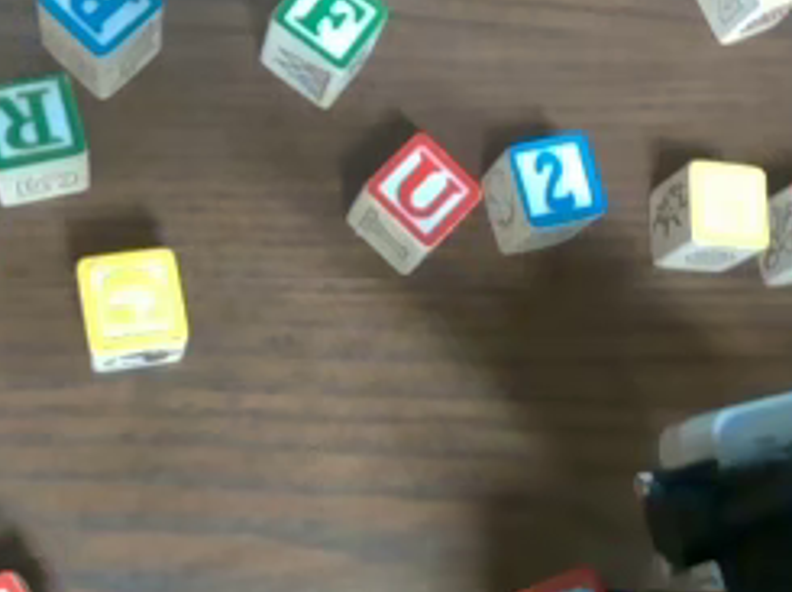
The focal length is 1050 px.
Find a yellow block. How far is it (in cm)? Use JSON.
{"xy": [728, 186], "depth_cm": 37.0}
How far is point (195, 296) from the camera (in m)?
0.358
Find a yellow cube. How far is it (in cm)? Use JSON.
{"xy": [134, 302], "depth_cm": 32.2}
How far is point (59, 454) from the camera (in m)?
0.342
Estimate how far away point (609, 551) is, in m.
0.376
